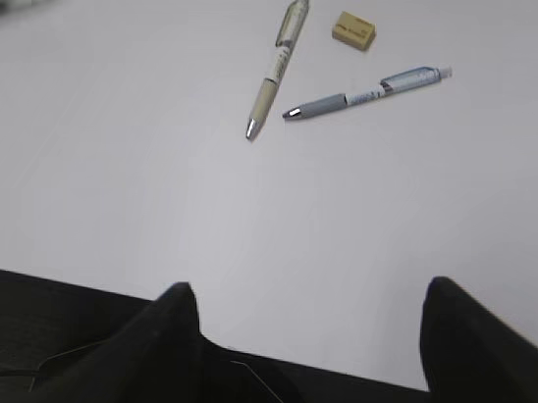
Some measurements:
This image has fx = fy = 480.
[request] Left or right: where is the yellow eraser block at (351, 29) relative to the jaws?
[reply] right
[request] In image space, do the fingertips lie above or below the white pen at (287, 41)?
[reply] below
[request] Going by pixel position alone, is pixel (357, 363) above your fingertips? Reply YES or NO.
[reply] NO
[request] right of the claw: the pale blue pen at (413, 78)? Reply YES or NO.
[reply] YES
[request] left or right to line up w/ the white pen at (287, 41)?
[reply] left
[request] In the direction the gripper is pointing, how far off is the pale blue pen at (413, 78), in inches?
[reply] 12.1 inches
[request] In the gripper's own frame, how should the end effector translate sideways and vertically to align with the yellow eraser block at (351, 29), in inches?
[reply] 1.6 inches right and 1.9 inches up
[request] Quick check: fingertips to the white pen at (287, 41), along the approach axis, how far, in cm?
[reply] 33.2 centimeters
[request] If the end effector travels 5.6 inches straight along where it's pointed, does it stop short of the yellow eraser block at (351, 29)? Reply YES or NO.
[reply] YES
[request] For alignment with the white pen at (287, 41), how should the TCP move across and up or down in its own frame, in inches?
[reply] 0.5 inches left and 1.5 inches up
